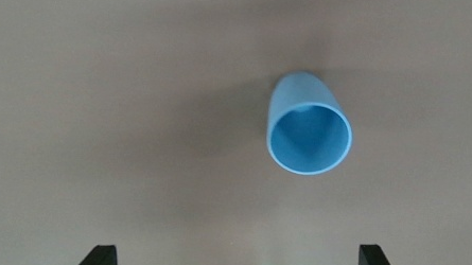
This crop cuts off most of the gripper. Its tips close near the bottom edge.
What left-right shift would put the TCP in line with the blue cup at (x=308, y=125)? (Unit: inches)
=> 2.2 inches to the right.
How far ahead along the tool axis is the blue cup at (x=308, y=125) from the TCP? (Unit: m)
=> 0.293 meters more.
